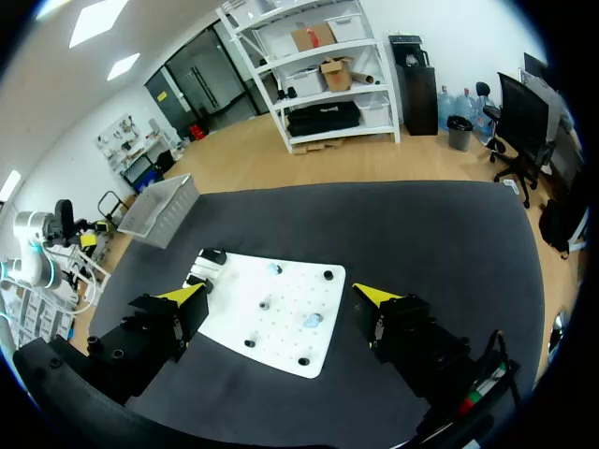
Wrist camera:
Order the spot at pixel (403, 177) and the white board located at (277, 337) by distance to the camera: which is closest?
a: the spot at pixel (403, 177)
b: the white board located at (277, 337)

b

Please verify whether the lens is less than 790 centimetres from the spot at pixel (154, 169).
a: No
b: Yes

b

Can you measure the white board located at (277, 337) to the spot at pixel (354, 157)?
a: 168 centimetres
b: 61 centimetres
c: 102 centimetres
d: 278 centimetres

a

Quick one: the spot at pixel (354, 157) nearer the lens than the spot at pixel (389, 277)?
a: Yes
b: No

b

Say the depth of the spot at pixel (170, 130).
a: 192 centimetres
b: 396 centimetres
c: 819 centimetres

b

